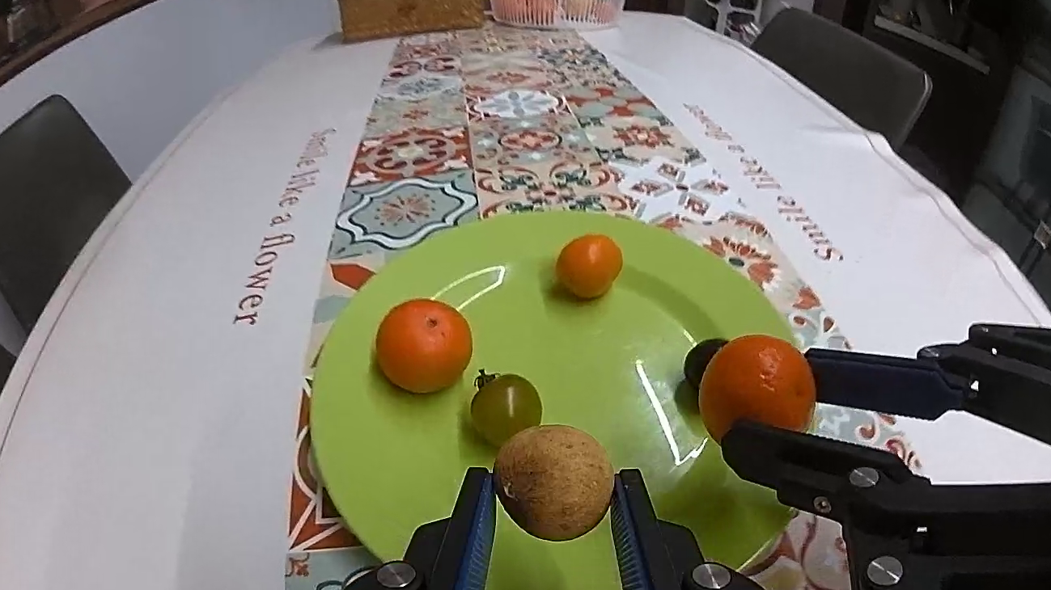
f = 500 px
**Someone ordered these by distance from the lens, farthest first: the brown fruit at pixel (551, 473), then the big tangerine at pixel (425, 338). Is that correct or wrong?**
wrong

**Suppose the brown fruit at pixel (551, 473) and the big tangerine at pixel (425, 338) were shifted, keeping their distances from the camera, so it looked straight through both. Which would be at the back, the brown fruit at pixel (551, 473) or the big tangerine at pixel (425, 338)?**
the big tangerine

